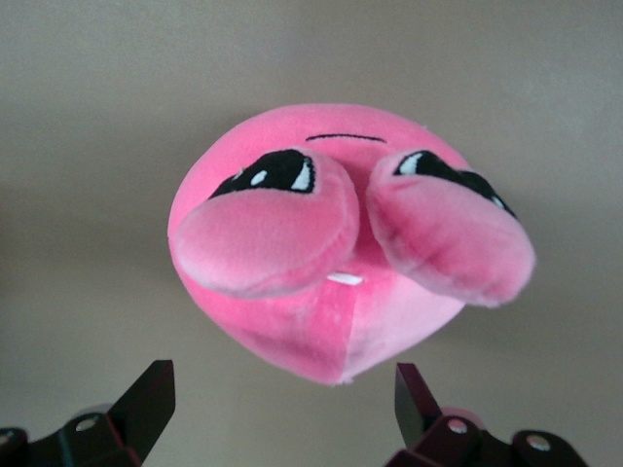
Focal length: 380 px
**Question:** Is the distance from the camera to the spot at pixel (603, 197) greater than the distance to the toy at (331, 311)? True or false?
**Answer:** True.

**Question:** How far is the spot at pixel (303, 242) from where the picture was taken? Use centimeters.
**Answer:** 10.5 cm, roughly.

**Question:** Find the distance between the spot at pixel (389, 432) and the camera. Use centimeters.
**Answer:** Somewhere near 35.5 cm.

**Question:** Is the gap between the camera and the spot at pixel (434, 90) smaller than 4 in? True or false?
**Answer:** False.

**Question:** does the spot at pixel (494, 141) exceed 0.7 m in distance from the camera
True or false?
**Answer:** False.

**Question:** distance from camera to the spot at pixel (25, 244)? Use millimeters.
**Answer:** The spot at pixel (25, 244) sits about 301 mm away.

